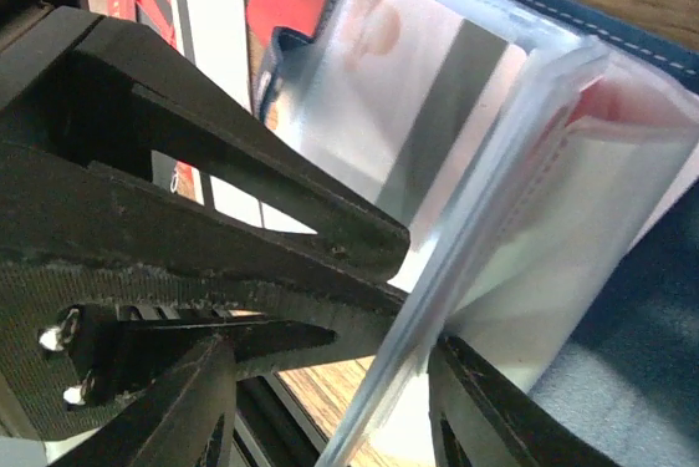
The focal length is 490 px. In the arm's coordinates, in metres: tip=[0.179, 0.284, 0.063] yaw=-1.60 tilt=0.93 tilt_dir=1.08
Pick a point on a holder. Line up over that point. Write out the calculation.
Holder: at (649, 301)
Spot straight below the gripper: (337, 362)
Gap right in the image: about 0.039 m
Gap up in the image: about 0.012 m
Image right, in the arm's axes = (cos(yaw), sin(yaw)) = (cos(-1.60), sin(-1.60)) = (-0.029, -1.000)
Image up, in the arm's axes = (-sin(yaw), cos(yaw)) = (1.000, -0.029)
Move = gap right * image right + gap up * image up = 0.039 * (-0.029, -1.000) + 0.012 * (1.000, -0.029) = (0.011, -0.039) m
Target = tip + move = (0.179, 0.284) + (0.011, -0.039) = (0.190, 0.245) m
Length of the move = sqrt(0.011^2 + (-0.039)^2) = 0.041 m
Lined up already (within 0.02 m)? 0.041 >= 0.02, so no
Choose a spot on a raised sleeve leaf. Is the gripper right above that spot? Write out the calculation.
Raised sleeve leaf: at (475, 252)
Spot straight below the gripper: (337, 362)
Gap right in the image: about 0.023 m
Gap up in the image: about 0.025 m
Image right, in the arm's axes = (cos(yaw), sin(yaw)) = (cos(-1.60), sin(-1.60)) = (-0.029, -1.000)
Image up, in the arm's axes = (-sin(yaw), cos(yaw)) = (1.000, -0.029)
Move = gap right * image right + gap up * image up = 0.023 * (-0.029, -1.000) + 0.025 * (1.000, -0.029) = (0.024, -0.024) m
Target = tip + move = (0.179, 0.284) + (0.024, -0.024) = (0.203, 0.260) m
Length of the move = sqrt(0.024^2 + (-0.024)^2) = 0.034 m
Lined up (within 0.02 m)? 0.034 >= 0.02, so no
